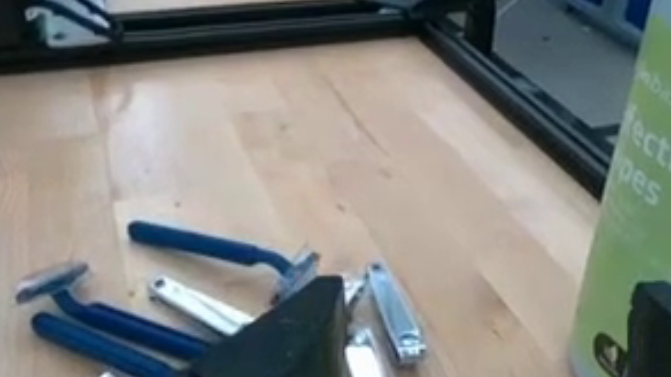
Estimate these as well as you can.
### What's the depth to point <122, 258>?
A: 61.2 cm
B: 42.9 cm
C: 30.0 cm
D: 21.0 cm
B

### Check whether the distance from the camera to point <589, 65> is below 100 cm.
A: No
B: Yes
A

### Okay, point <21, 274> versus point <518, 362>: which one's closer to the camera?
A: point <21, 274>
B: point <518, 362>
B

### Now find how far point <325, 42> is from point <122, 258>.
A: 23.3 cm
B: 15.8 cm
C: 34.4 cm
C

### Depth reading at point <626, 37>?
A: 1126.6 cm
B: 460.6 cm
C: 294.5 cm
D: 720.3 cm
C

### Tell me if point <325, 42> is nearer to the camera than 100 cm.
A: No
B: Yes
B

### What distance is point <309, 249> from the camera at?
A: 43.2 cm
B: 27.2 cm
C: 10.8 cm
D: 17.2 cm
A

